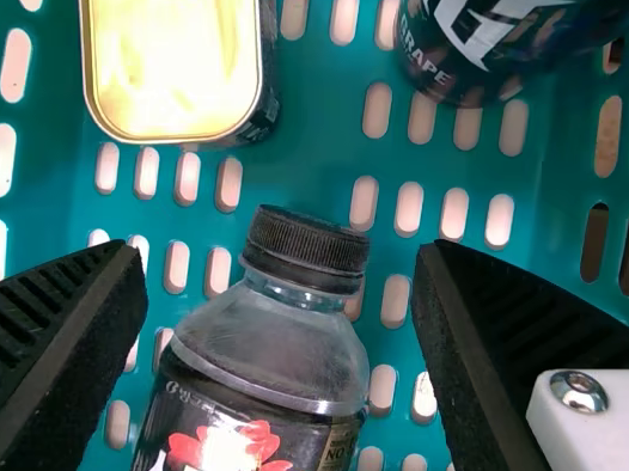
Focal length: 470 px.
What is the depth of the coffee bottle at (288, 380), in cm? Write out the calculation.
True size ≈ 6.0 cm
Edges: (166, 347), (366, 402)
Apparent size = √((366 − 166)² + (402 − 347)²) = 207 px
Distance from the camera = focal length × true size ÷ apparent size = 470 × 6.0 ÷ 207 = 13.6 cm
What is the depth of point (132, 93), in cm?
14.1
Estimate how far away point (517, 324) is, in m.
0.088
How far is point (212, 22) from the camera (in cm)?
13.9
